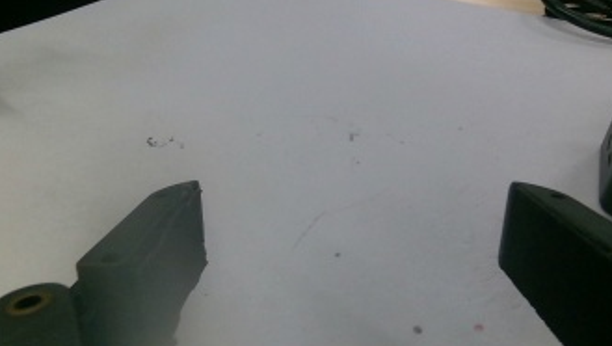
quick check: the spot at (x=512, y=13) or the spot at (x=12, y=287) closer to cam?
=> The spot at (x=12, y=287).
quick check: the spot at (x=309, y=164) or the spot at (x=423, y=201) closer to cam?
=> The spot at (x=423, y=201).
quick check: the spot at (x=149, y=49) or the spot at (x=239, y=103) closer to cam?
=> The spot at (x=239, y=103).
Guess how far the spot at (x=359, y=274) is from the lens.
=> About 16.8 centimeters.
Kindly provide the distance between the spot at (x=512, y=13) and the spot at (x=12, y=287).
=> About 39.7 centimeters.
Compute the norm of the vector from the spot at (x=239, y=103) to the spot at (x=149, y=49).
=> About 15.4 centimeters.
